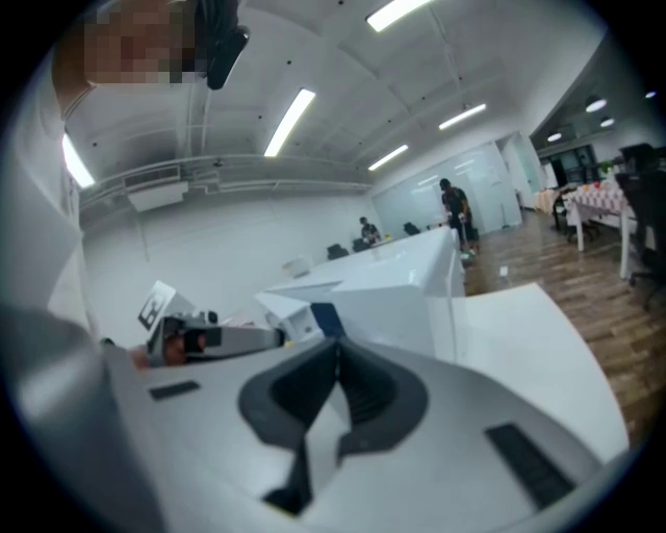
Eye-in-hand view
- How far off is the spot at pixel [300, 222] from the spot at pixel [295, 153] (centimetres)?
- roughly 187 centimetres
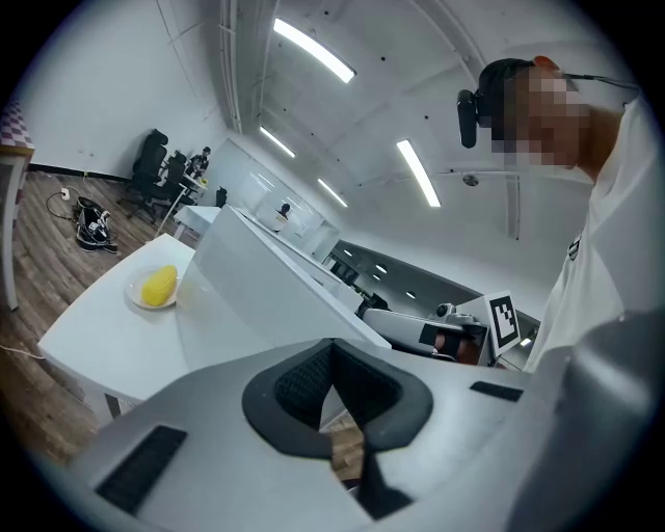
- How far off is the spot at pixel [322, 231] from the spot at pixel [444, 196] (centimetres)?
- roughly 406 centimetres
